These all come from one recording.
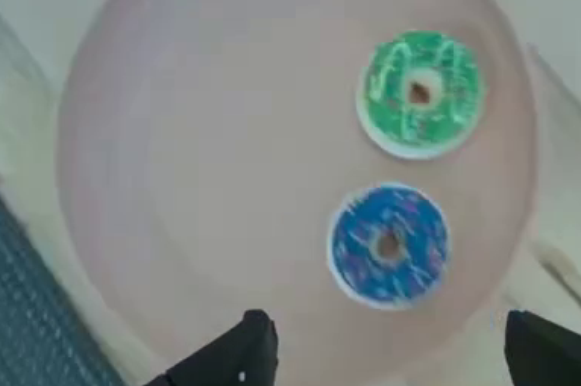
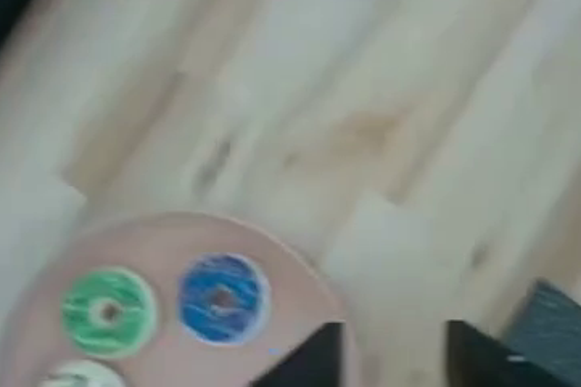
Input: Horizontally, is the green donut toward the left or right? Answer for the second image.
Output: left
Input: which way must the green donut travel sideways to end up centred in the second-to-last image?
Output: left
